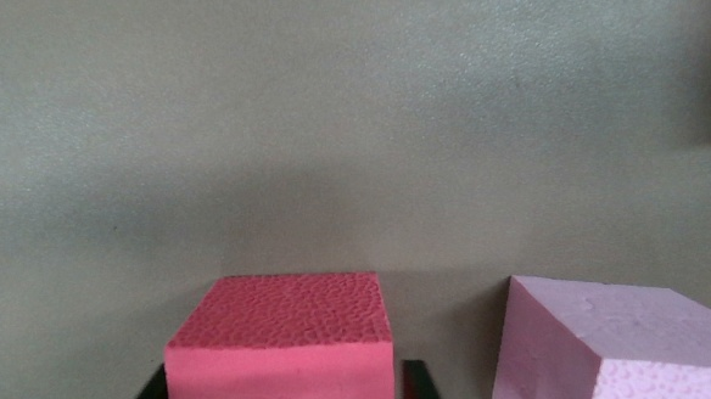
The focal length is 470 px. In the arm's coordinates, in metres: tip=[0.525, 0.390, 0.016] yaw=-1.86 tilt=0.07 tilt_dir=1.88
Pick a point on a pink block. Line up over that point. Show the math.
Pink block: at (279, 369)
Where the gripper would land: (293, 377)
Error right in the image ≈ 0.002 m
Error up in the image ≈ 0.026 m
Image right, in the arm's axes = (cos(yaw), sin(yaw)) = (cos(-1.86), sin(-1.86)) = (-0.285, -0.958)
Image up, in the arm's axes = (-sin(yaw), cos(yaw)) = (0.958, -0.285)
Move = error right * image right + error up * image up = 0.002 * (-0.285, -0.958) + 0.026 * (0.958, -0.285) = (0.024, -0.009) m
New position = tip + move = (0.525, 0.390) + (0.024, -0.009) = (0.549, 0.381) m
Distance to move = sqrt(0.024^2 + (-0.009)^2) = 0.026 m
Already lined up (within 0.02 m)? 0.026 >= 0.02, so no
